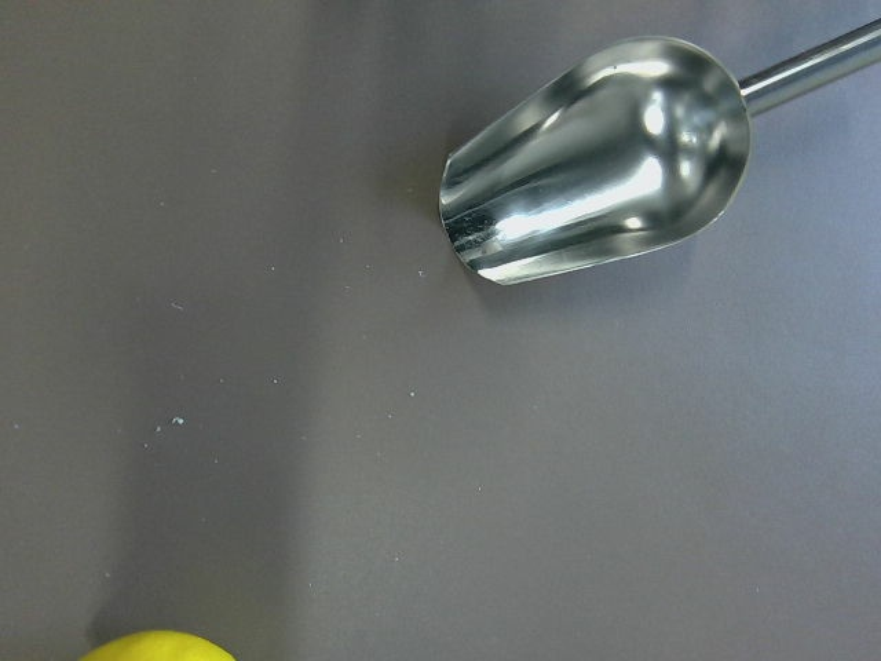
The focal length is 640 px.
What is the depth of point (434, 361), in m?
0.334
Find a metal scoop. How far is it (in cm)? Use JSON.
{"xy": [622, 157], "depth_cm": 31.0}
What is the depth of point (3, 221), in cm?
31.5
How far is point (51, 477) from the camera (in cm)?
32.0
